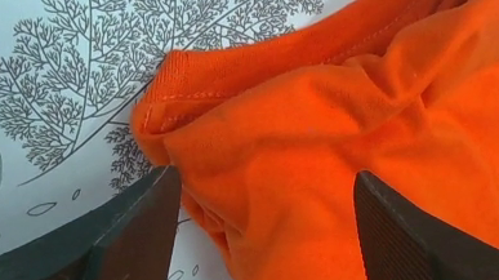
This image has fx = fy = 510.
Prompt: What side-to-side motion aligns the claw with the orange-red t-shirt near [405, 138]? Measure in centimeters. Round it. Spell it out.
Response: Right six centimetres

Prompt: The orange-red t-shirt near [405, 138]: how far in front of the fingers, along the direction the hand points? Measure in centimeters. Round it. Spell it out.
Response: Four centimetres

